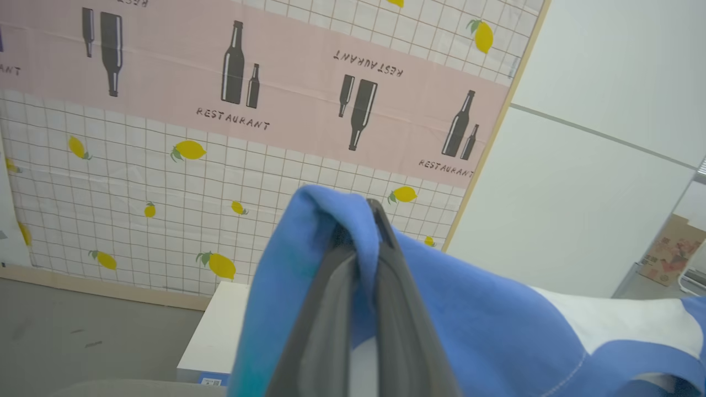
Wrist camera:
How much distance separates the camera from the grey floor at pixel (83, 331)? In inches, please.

approximately 28.3 inches

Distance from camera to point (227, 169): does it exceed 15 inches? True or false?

true

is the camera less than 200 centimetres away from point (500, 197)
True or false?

true

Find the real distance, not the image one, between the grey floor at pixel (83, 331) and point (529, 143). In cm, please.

approximately 155.6 centimetres

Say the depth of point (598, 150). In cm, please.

approximately 101.5 centimetres

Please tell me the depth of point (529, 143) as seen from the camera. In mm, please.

approximately 972 millimetres

